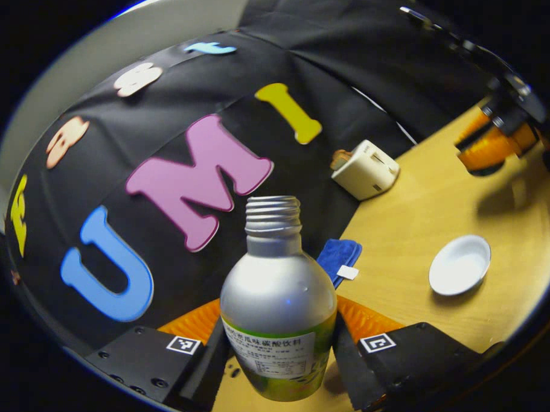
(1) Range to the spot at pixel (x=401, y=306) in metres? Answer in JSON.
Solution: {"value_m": 0.210}
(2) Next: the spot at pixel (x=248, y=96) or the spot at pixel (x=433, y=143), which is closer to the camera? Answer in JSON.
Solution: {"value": "spot at pixel (x=433, y=143)"}
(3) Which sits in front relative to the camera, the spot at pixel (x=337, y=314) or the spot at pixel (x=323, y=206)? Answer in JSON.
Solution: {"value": "spot at pixel (x=337, y=314)"}
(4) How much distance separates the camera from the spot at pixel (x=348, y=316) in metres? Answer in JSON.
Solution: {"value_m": 0.093}
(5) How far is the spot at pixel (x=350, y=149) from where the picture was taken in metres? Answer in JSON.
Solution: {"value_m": 0.722}
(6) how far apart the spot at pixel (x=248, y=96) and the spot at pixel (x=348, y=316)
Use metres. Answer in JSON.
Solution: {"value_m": 0.768}
